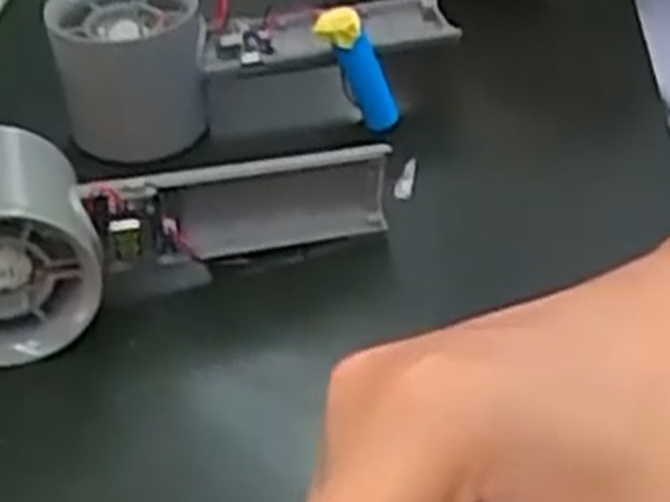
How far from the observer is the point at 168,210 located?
0.385 meters

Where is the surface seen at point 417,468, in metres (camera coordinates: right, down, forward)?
(0.015, 0.039, 0.211)

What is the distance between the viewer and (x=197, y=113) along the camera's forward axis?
17.88 inches

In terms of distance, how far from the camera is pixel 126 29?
0.448 m

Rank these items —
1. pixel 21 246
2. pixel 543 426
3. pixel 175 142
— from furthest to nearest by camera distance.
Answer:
1. pixel 175 142
2. pixel 21 246
3. pixel 543 426

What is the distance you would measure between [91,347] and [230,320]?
0.049 m

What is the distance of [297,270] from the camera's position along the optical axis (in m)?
0.411

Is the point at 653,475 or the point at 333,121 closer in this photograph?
the point at 653,475

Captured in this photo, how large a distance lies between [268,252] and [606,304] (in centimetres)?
16.9

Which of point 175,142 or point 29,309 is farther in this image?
point 175,142

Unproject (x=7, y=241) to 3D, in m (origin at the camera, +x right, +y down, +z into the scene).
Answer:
(-0.100, -0.003, 0.360)

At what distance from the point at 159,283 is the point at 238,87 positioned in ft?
0.324

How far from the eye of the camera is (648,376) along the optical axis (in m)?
0.233

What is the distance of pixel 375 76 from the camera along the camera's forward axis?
0.455 m

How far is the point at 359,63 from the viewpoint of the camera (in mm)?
448

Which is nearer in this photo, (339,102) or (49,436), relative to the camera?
(49,436)

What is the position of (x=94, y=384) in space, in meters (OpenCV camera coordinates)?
(-0.077, 0.043, 0.380)

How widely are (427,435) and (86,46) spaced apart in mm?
266

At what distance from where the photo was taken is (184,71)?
0.442 metres

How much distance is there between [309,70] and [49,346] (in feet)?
0.503

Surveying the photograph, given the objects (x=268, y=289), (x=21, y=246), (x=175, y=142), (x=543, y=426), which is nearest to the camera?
(x=543, y=426)

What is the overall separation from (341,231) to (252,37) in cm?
10.1

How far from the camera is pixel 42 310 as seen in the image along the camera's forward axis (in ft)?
1.226
